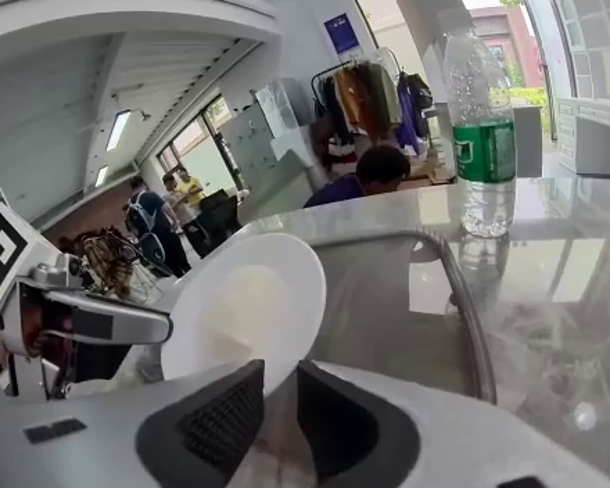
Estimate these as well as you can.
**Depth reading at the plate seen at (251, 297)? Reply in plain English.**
The plate seen at (251, 297) sits about 16 centimetres away.

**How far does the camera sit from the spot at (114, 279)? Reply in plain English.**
146 centimetres or so.

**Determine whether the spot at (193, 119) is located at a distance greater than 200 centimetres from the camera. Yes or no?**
yes

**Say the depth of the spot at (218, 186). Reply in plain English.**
It's 428 centimetres away.

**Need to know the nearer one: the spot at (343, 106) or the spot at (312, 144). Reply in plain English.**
That would be the spot at (343, 106).

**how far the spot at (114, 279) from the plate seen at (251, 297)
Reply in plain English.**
Estimated: 217 centimetres.

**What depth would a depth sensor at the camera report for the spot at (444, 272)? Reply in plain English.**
Maybe 19 centimetres.

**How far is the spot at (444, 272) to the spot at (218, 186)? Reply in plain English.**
Roughly 474 centimetres in a straight line.

